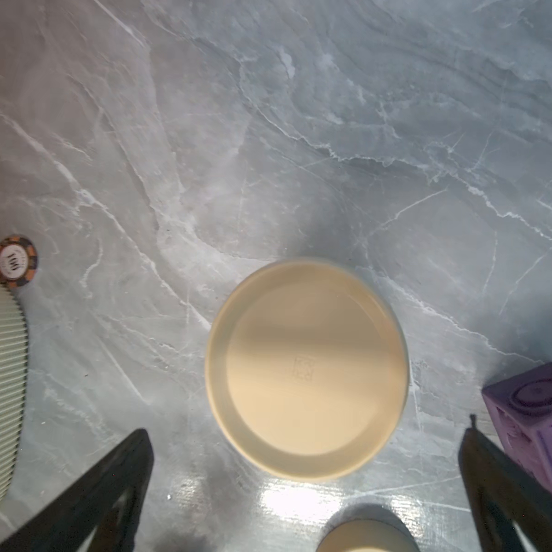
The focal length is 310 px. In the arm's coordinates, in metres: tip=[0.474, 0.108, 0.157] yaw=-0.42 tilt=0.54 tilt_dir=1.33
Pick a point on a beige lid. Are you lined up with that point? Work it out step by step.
Beige lid: at (306, 370)
Going straight down, the gripper lands at: (314, 413)
Gap right in the image ≈ -0.003 m
Gap up in the image ≈ 0.015 m
Image right, in the arm's axes = (cos(yaw), sin(yaw)) = (cos(-0.42), sin(-0.42)) = (0.913, -0.408)
Image up, in the arm's axes = (-sin(yaw), cos(yaw)) = (0.408, 0.913)
Move = gap right · image right + gap up · image up = -0.003 · (0.913, -0.408) + 0.015 · (0.408, 0.913) = (0.003, 0.015) m
Goal = tip + move = (0.474, 0.108) + (0.003, 0.015) = (0.477, 0.123) m
Distance to move = √(0.003² + 0.015²) = 0.015 m
Lined up (within 0.02 m)? 0.015 < 0.02, so yes
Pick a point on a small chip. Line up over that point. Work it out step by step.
Small chip: at (14, 261)
Going straight down, the gripper lands at: (314, 413)
Gap right in the image ≈ -0.264 m
Gap up in the image ≈ 0.066 m
Image right, in the arm's axes = (cos(yaw), sin(yaw)) = (cos(-0.42), sin(-0.42)) = (0.913, -0.408)
Image up, in the arm's axes = (-sin(yaw), cos(yaw)) = (0.408, 0.913)
Move = gap right · image right + gap up · image up = -0.264 · (0.913, -0.408) + 0.066 · (0.408, 0.913) = (-0.214, 0.168) m
Goal = tip + move = (0.474, 0.108) + (-0.214, 0.168) = (0.260, 0.276) m
Distance to move = √((-0.214)² + 0.168²) = 0.272 m
Lined up already (within 0.02 m)? 0.272 ≥ 0.02, so no
